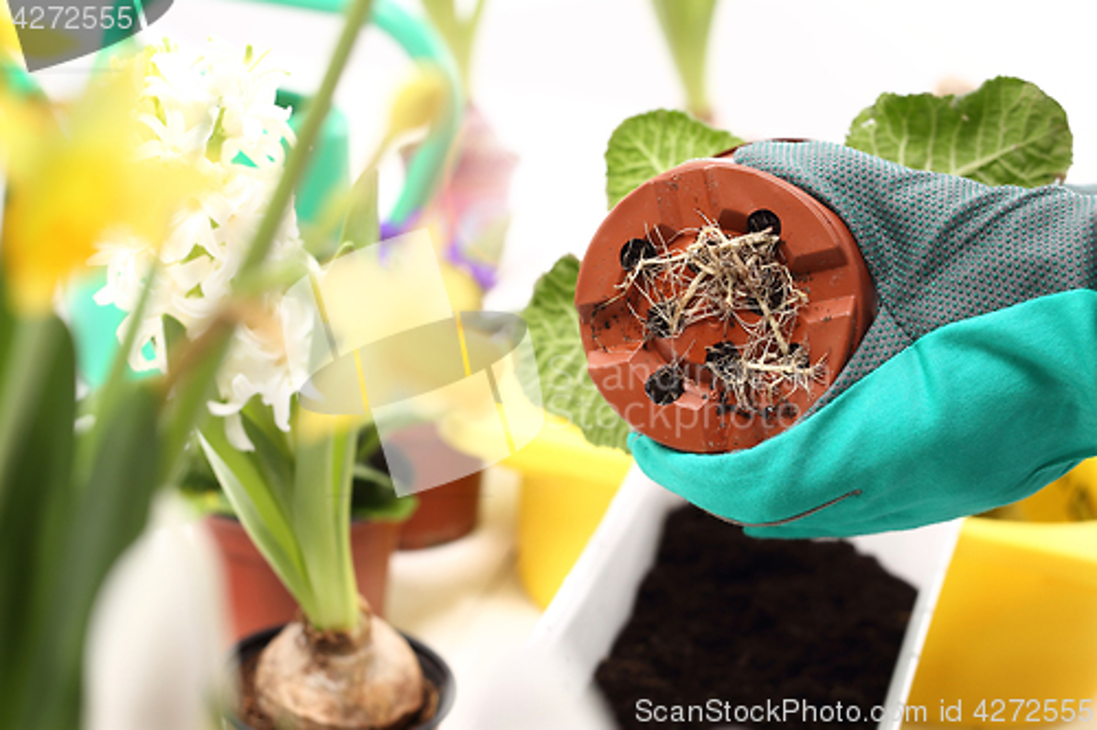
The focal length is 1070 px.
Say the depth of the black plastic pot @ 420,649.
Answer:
49.9 cm
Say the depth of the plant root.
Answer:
33.9 cm
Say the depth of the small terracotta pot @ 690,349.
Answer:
34.9 cm
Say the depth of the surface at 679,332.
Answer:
34.7 cm
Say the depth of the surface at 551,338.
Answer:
58.7 cm
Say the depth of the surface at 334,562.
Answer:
46.6 cm
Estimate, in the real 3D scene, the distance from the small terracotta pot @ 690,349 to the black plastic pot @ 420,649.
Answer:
23.0 cm
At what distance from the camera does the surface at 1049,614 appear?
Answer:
51.7 cm
